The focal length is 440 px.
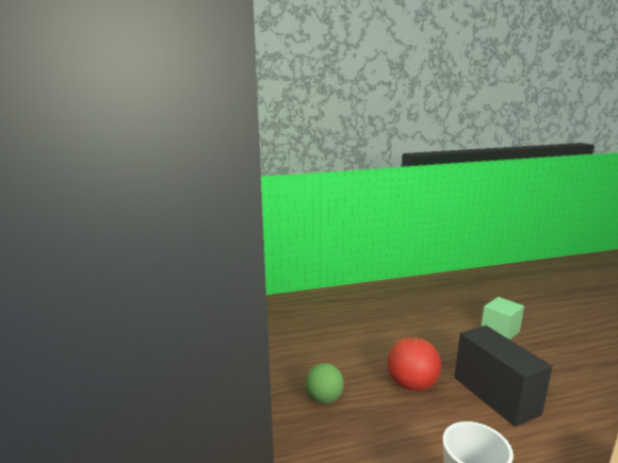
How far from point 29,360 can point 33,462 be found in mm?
70

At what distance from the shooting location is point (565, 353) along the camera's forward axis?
0.77m

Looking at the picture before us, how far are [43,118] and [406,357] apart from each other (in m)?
0.57

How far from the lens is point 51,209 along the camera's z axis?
24.3 cm

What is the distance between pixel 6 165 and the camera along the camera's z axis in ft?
0.74

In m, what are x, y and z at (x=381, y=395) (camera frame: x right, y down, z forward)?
(0.111, 0.249, 0.674)

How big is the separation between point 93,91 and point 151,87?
3.3 cm

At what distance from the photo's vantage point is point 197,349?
1.088ft

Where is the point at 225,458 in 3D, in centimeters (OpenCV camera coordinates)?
(-7.2, 19.5, 37.9)

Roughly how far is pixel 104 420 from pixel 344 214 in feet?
2.42

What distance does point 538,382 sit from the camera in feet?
1.98

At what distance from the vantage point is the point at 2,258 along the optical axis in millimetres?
233

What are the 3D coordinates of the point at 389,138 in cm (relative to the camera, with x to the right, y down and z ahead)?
(51.2, -59.0, 285.1)

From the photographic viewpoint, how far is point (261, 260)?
35.6 cm

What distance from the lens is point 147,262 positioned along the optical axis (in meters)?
0.29

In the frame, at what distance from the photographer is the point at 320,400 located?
637mm

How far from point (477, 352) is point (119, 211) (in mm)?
564
